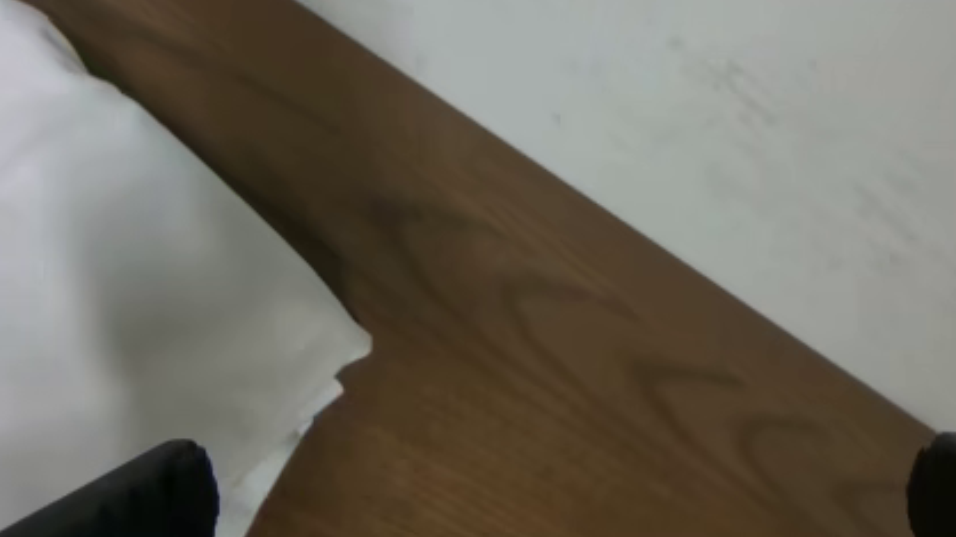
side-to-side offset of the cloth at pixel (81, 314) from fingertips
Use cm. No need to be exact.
left: 16
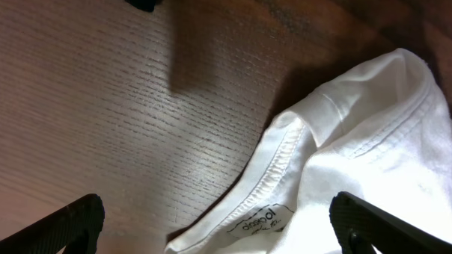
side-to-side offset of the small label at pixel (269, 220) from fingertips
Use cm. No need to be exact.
right: 4
